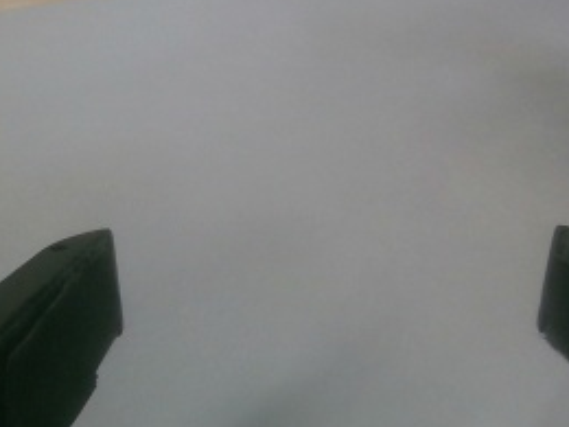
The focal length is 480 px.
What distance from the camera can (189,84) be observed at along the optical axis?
286 mm

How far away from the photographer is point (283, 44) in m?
0.34

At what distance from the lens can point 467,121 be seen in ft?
0.91

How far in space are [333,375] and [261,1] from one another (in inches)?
13.26

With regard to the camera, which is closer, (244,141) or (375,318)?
(375,318)

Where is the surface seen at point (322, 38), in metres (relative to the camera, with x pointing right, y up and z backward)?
(0.028, 0.128, -0.349)

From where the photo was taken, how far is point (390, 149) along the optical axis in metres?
0.25

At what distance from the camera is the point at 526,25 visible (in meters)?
0.40

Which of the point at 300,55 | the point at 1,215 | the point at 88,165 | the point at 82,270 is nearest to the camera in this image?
the point at 82,270

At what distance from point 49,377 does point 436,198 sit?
190 millimetres

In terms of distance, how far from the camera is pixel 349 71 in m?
0.31

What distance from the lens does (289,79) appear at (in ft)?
0.98

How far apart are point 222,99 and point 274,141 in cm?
5.0

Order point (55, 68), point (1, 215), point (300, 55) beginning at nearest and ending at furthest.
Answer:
point (1, 215)
point (55, 68)
point (300, 55)

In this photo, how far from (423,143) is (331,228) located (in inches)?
3.49

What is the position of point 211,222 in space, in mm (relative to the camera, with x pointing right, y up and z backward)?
(-31, -4, -201)

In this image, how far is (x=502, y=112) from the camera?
28.9 cm

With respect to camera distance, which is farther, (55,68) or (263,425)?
(55,68)

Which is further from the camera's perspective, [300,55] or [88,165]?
[300,55]

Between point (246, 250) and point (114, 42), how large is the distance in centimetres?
20.9

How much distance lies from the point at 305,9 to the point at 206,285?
290 mm

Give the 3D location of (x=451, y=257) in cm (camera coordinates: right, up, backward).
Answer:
(6.9, -1.8, -19.6)

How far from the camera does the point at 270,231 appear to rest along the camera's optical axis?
0.655 feet
